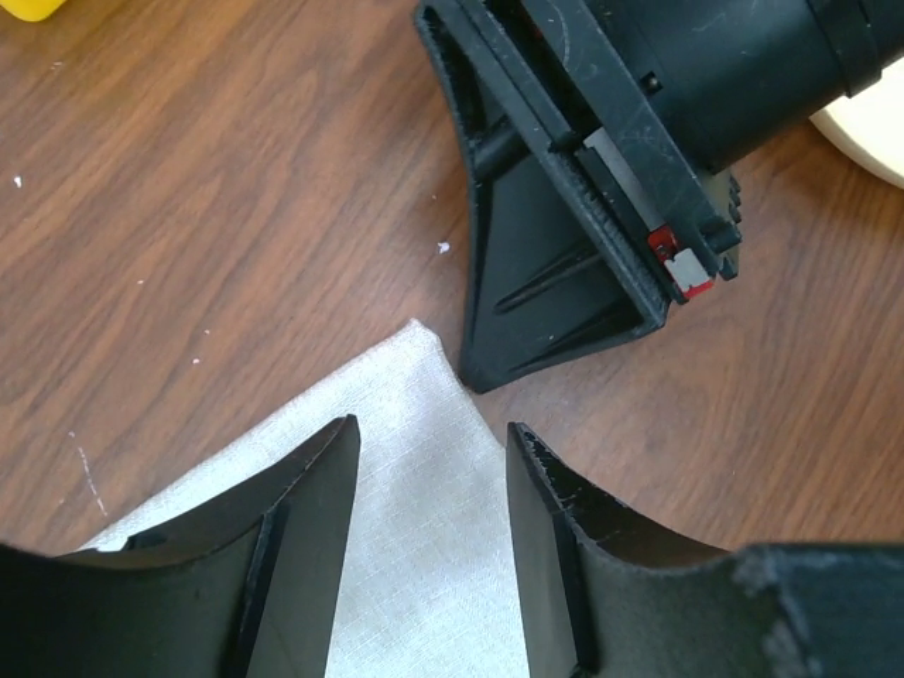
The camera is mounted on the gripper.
Distance from the end of the fingers to the cloth at 428,606, please. Use millimeters. Roughly is fine. Digits only.
Answer: 92
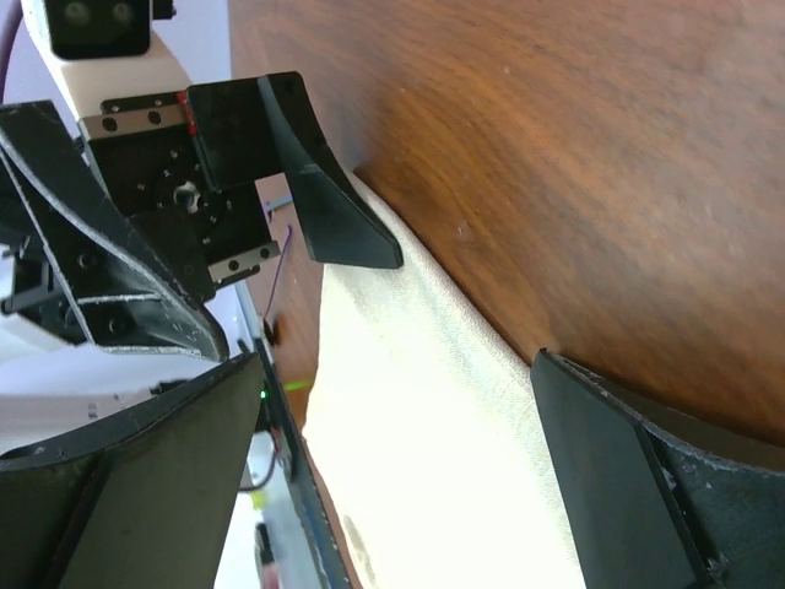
Distance from the end of the fingers to the cloth at 423,430, please. Use millimeters. Roughly is fine. Digits only.
Answer: 92
